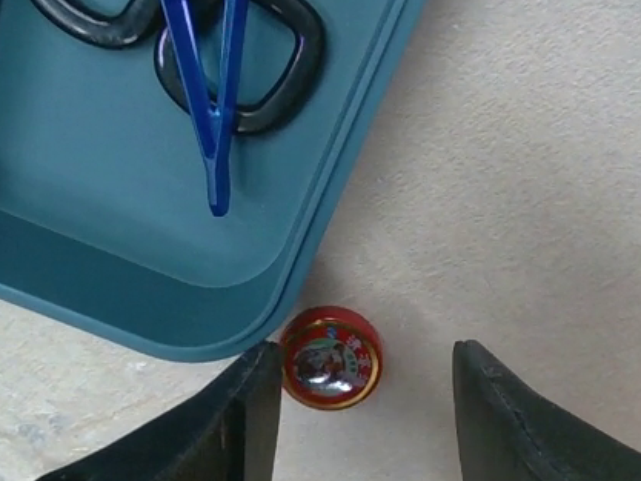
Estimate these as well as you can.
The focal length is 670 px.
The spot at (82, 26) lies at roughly 0.139 metres from the camera.
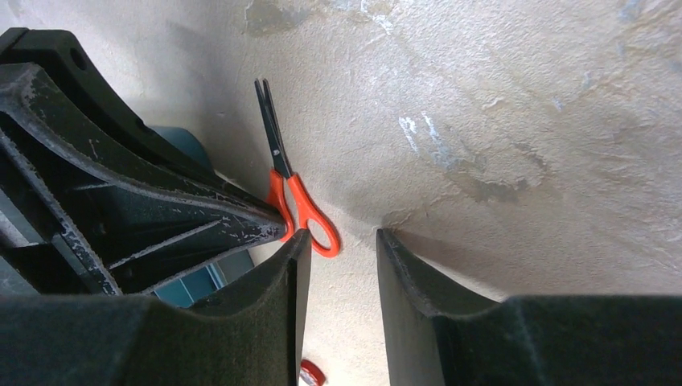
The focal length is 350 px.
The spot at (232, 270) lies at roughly 0.227 metres from the camera.
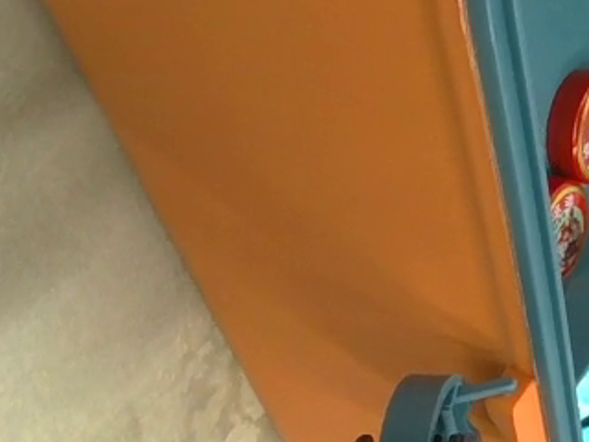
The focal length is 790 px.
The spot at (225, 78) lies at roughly 0.160 metres from the camera.
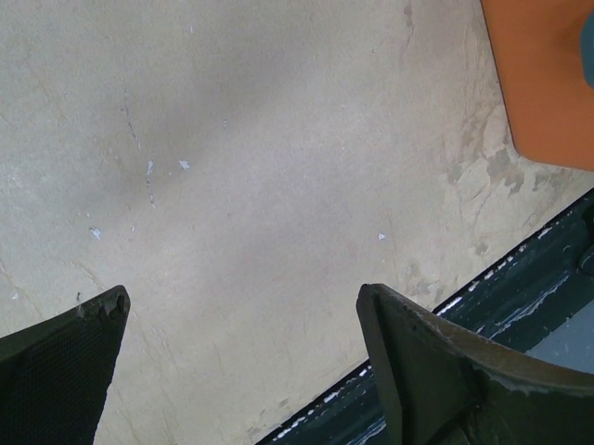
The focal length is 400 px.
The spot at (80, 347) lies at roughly 0.105 metres from the camera.
